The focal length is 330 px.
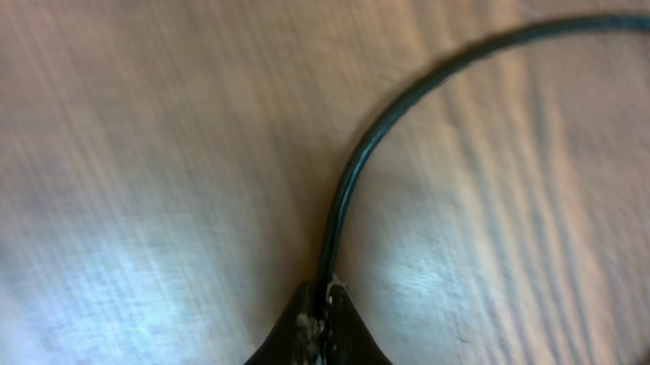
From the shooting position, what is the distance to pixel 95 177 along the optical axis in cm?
9.0

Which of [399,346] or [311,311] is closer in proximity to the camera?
[311,311]

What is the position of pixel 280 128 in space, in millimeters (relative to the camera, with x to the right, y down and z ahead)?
(-13, -15, 92)

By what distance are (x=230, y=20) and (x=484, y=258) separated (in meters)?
0.101

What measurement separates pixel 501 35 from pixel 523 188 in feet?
0.149

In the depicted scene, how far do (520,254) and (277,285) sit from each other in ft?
0.248

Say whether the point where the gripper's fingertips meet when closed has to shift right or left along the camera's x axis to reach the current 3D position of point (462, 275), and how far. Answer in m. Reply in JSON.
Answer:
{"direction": "right", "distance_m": 0.043}

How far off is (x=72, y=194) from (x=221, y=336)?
58 mm

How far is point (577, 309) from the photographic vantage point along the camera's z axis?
0.347 ft

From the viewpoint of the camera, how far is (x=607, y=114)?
100 millimetres

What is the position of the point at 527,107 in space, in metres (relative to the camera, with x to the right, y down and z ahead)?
(0.060, -0.023, 0.098)

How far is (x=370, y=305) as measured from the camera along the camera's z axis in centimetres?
10.0

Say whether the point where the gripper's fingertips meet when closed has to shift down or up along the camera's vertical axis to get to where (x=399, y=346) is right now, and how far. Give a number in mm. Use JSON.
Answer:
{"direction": "down", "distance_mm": 17}

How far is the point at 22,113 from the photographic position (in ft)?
0.285

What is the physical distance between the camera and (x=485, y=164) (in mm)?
98

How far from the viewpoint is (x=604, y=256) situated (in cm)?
10.5

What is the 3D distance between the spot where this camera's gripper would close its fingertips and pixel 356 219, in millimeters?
25

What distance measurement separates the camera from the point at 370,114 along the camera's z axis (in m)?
0.094

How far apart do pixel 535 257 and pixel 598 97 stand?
0.172ft

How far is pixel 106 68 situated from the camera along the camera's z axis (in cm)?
8.7

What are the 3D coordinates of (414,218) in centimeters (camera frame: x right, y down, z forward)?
(2.6, 1.0, 9.8)

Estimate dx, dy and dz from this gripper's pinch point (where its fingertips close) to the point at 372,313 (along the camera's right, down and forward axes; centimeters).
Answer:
(1.5, 0.6, 0.5)

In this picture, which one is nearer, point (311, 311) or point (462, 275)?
point (311, 311)

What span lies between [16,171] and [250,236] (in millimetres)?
65
